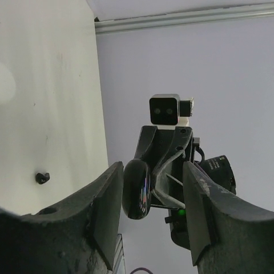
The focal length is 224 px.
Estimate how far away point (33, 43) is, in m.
0.336
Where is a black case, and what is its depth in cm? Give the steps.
Position in the image: (137, 189)
Endpoints: (136, 158), (136, 219)
Size in pixels = 219 − 158 = 61 px
Real size ≈ 4.6 cm
Distance = focal length × real size / size in pixels = 224 × 4.6 / 61 = 16.9 cm
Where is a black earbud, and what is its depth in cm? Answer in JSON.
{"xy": [42, 177], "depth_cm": 31.1}
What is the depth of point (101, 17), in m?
0.736
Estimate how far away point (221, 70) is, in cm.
76.8
